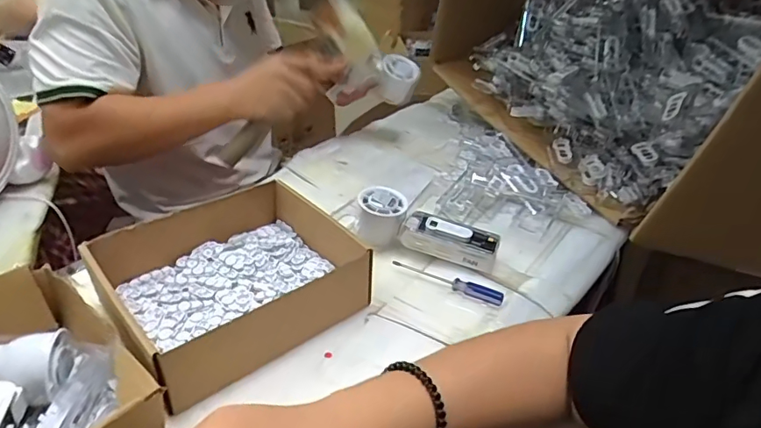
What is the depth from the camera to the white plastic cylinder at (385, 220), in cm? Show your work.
Opposite edges: (382, 186), (382, 248)
True span across the view ≈ 7.1 cm
Span in the image = 248 - 186 = 62 px
Focal length ≈ 510 px
Depth = focal length × true span / span in the image = 510 × 7.1 / 62 = 58.4 cm
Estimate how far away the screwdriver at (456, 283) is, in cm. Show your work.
Opposite edges: (392, 261), (503, 300)
True span across the view ≈ 12.6 cm
Span in the image = √((503 - 392)² + (300 - 261)²) = 118 px
Depth = focal length × true span / span in the image = 510 × 12.6 / 118 = 54.5 cm
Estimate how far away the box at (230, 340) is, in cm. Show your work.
Opposite edges: (127, 346), (342, 225)
True span across the view ≈ 23.7 cm
Span in the image = √((342 - 127)² + (346 - 225)²) = 247 px
Depth = focal length × true span / span in the image = 510 × 23.7 / 247 = 48.9 cm
